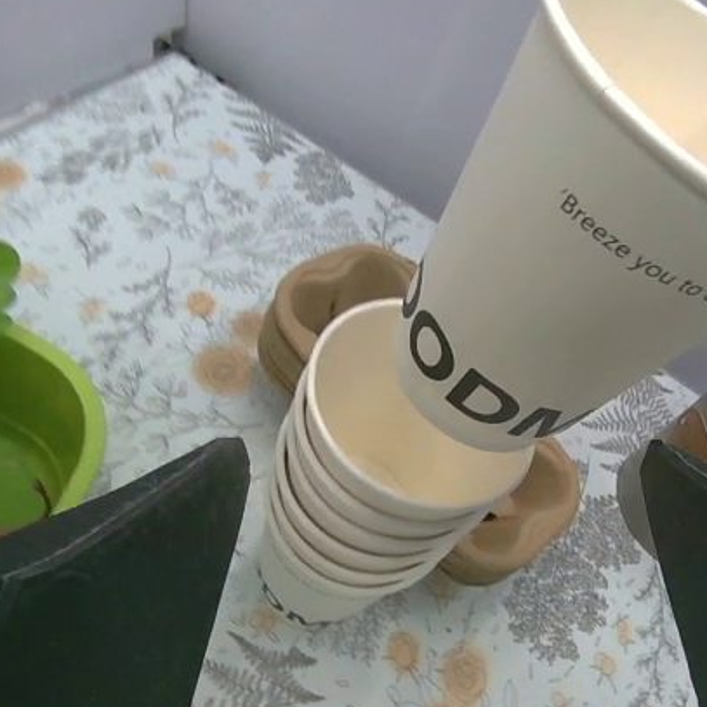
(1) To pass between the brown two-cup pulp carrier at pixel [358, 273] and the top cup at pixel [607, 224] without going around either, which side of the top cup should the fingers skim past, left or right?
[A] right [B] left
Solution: B
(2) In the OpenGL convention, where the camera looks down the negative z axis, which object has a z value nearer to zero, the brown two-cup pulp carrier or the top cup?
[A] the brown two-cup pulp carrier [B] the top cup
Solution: B
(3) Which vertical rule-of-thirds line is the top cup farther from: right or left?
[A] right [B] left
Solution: B
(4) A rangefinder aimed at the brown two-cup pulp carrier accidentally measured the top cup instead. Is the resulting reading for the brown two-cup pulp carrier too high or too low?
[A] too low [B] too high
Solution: A
